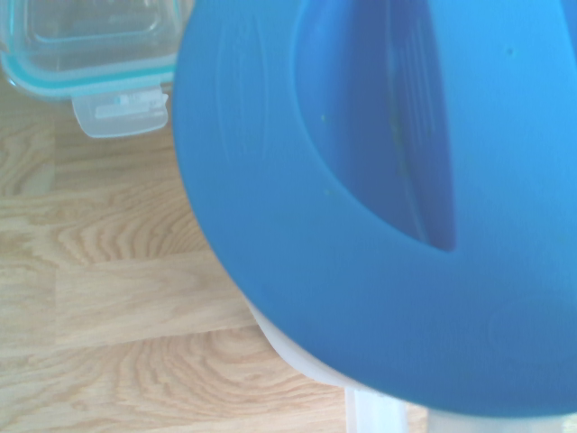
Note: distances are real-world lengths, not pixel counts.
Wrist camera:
Prompt: How far from the point at column 68, row 87 is the point at column 118, row 207? Roughly is fine. Answer in a sentence.
Response: distance from the point at column 118, row 207 to the point at column 68, row 87 is roughly 84 millimeters

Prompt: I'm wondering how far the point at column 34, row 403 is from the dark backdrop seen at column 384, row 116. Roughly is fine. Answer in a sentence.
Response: I can't tell, because I don't see any dark backdrop.

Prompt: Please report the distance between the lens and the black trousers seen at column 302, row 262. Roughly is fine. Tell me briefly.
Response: I can't see the black trousers here.

Prompt: counter visible?
Response: yes

